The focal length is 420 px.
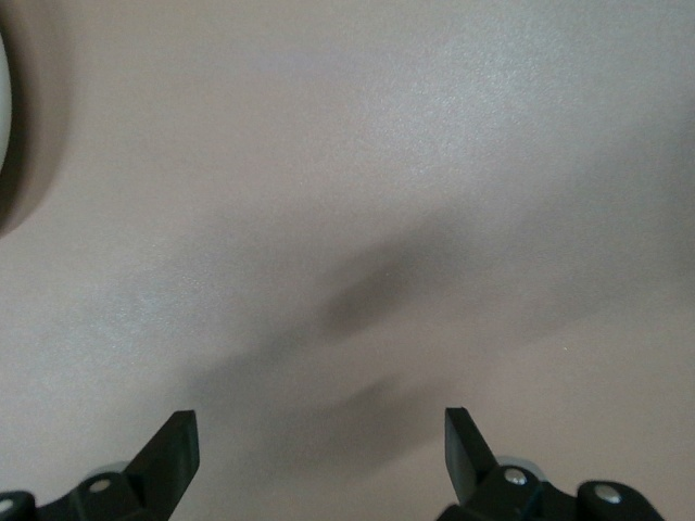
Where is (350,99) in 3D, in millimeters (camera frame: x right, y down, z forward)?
(0, -75, 192)

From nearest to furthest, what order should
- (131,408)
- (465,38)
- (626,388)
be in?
1. (465,38)
2. (626,388)
3. (131,408)

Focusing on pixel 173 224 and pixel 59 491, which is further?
pixel 59 491

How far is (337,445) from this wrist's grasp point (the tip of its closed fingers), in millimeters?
70

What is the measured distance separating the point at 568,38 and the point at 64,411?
31.6 centimetres

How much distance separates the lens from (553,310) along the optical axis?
7.94 inches

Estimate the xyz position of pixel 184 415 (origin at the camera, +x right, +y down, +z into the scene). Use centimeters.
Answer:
(-5.6, 5.2, 14.1)

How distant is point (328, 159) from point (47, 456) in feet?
0.760

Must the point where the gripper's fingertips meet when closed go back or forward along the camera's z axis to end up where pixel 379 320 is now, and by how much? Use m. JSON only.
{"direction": "forward", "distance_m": 0.045}

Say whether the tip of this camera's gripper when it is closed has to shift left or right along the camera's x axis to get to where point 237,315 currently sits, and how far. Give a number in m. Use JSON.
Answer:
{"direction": "left", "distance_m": 0.047}

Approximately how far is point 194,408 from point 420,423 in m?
0.121

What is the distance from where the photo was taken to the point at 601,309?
200 mm

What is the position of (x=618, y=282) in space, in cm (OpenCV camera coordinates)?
(12.7, 1.0, 19.7)

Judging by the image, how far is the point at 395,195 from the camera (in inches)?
7.79

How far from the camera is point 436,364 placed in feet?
0.691

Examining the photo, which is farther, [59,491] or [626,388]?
[59,491]

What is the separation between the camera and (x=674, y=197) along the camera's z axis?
18.9 cm

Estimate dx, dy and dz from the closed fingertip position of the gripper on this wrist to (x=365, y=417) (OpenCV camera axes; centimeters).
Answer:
(1.9, 2.1, 5.5)

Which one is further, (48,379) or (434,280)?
(48,379)

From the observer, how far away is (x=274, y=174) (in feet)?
0.657

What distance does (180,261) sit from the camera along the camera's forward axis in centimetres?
21.1

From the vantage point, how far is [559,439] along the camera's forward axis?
213 mm

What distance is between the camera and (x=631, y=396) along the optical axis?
0.677 feet

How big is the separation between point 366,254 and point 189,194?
0.300 ft

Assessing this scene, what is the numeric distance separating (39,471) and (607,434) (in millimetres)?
312

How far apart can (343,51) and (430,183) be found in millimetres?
71

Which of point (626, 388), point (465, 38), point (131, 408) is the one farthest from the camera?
point (131, 408)
